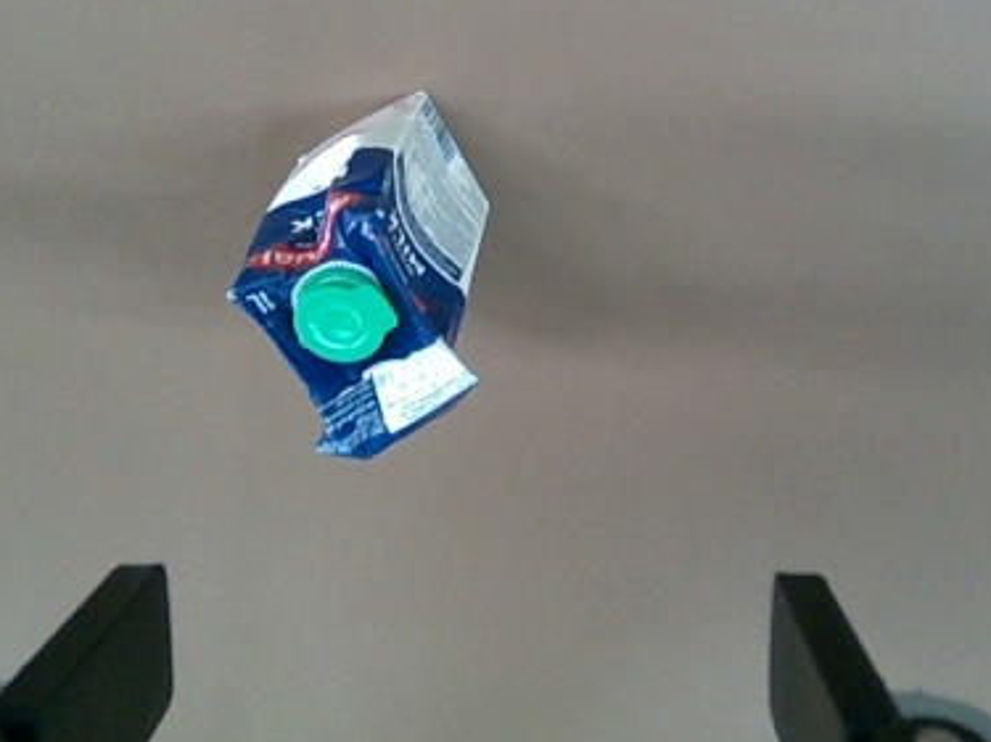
**Question:** do i go right to grab the green cap? Return JSON.
**Answer:** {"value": false}

**Question:** How far must the end effector move forward until its tips are level with the green cap (centimetres)? Return JSON.
**Answer:** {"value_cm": 18.9}

